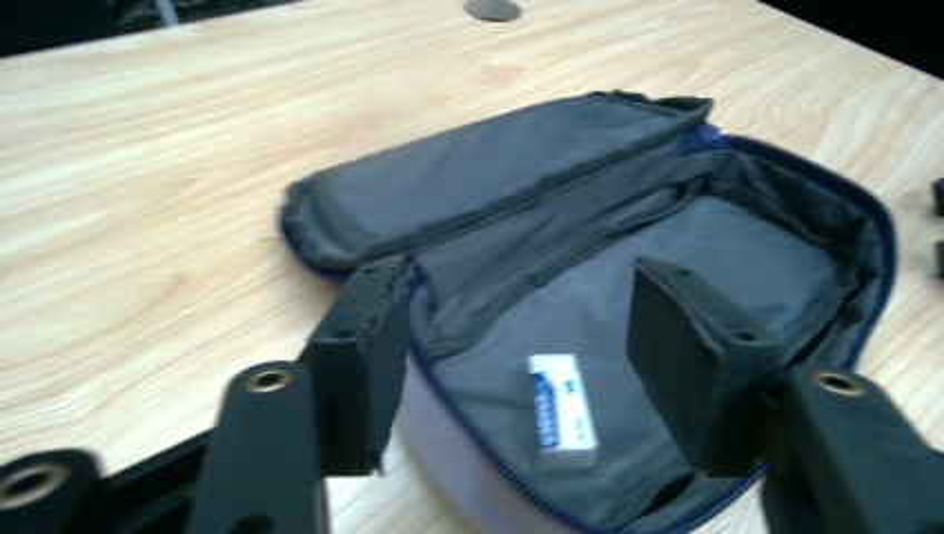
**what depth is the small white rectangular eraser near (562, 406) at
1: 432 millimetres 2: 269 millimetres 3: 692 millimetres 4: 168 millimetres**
4

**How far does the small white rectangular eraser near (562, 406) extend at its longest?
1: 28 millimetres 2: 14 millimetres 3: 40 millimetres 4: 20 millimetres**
3

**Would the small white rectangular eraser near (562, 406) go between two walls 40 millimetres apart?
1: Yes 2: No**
1

